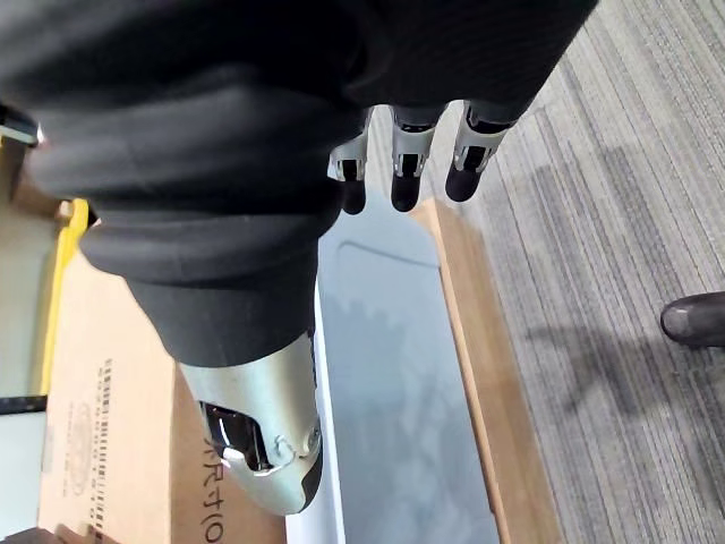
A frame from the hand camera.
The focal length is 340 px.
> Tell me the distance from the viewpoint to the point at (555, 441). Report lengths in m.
0.538 m.
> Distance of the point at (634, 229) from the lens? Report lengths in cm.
51.4 cm.
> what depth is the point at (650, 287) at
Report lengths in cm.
49.4 cm.
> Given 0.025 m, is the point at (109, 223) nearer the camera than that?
No.
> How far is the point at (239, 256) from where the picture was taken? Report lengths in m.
0.052 m.
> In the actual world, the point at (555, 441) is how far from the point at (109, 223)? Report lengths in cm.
65.1 cm.
